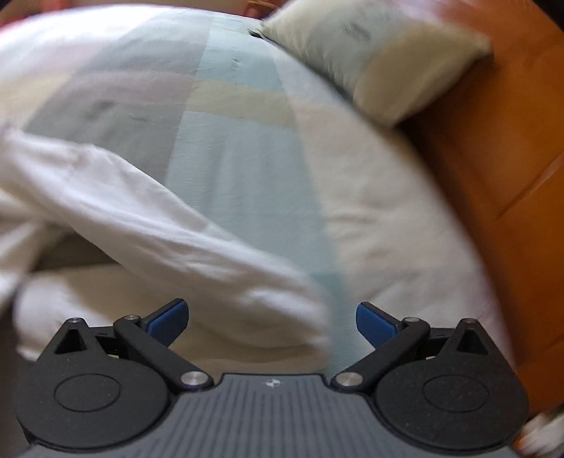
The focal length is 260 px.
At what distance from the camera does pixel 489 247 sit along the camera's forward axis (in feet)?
1.090

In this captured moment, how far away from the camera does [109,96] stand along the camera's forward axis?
0.947 ft

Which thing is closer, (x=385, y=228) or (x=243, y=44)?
(x=385, y=228)

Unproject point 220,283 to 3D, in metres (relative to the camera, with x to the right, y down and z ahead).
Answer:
(-0.030, 0.024, 0.147)

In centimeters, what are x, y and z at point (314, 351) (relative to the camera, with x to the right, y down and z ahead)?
(3.1, 8.2, 18.1)

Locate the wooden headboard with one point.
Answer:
[511,148]

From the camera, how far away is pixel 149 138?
10.72 inches

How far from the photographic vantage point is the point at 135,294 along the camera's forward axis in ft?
0.587

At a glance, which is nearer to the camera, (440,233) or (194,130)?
(194,130)

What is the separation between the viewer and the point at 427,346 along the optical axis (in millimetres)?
77

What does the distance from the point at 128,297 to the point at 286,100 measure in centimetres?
41.9

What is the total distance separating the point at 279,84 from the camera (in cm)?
46.8

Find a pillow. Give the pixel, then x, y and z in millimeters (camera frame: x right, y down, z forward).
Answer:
(374, 56), at (204, -371, 403)

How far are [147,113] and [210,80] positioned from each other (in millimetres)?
160

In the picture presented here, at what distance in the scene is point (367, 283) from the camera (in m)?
0.263

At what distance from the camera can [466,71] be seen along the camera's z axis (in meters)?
0.363

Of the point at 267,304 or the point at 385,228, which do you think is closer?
the point at 267,304

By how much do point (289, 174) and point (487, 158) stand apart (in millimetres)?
387

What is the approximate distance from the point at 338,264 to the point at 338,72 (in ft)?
1.497
